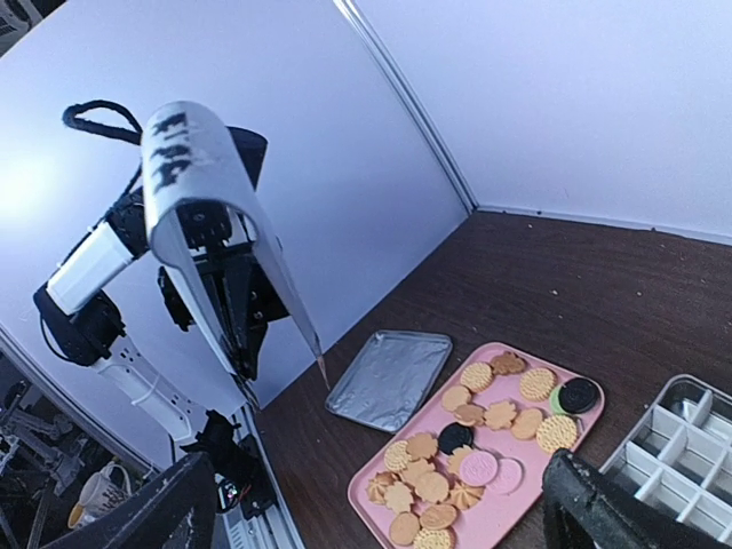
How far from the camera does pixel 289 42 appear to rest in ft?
2.288

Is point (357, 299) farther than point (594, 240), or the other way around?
point (357, 299)

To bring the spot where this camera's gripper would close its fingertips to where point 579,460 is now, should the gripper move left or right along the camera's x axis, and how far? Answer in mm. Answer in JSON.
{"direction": "right", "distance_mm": 49}

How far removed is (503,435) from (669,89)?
499mm

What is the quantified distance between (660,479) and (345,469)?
1.367 feet

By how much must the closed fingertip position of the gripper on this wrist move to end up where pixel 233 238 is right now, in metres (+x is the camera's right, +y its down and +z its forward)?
(-0.105, -0.080, 0.188)

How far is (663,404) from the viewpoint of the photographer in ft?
0.965

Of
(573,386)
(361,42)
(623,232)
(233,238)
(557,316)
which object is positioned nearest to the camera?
(233,238)

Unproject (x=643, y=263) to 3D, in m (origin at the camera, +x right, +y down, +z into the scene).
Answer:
(0.406, -0.012, 0.483)

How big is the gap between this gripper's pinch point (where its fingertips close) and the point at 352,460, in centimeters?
49.2

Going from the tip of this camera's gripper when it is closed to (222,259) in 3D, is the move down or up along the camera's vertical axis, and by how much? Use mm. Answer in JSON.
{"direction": "up", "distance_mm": 64}

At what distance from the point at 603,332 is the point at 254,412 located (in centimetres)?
68.5

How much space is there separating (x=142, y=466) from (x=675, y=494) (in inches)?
37.57

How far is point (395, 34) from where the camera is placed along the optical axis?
0.718 meters

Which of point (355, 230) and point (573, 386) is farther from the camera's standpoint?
point (355, 230)

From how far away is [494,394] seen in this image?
482mm

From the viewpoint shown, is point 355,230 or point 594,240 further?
point 355,230

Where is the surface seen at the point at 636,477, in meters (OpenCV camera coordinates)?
(0.251, 0.195, 0.272)

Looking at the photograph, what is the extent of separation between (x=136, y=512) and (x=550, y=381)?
468 mm

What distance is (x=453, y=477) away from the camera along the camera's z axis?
411mm

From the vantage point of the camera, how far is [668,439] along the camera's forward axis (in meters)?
0.275

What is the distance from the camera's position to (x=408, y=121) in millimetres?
856

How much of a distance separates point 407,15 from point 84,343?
2.584 ft

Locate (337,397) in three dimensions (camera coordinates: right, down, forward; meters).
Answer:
(-0.059, 0.222, 0.660)

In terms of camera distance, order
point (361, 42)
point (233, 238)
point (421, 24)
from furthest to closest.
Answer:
point (361, 42) > point (421, 24) > point (233, 238)

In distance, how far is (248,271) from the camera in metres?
0.270

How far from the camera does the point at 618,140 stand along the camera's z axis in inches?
19.62
